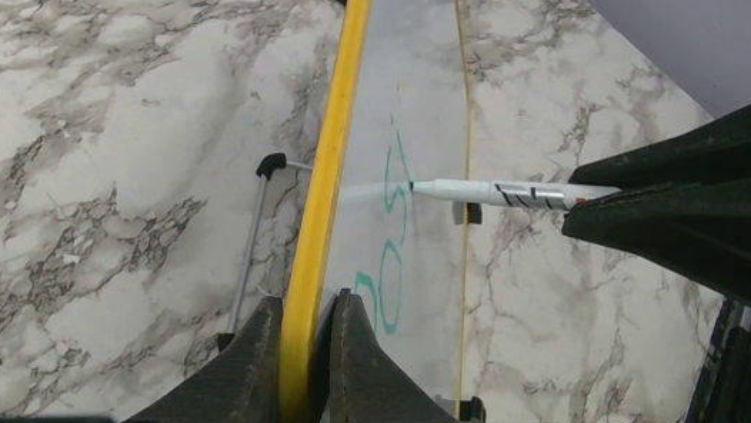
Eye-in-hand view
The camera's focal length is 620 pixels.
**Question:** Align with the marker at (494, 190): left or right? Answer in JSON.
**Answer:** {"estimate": "right"}

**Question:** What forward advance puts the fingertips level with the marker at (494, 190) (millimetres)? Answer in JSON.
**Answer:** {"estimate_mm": 80}

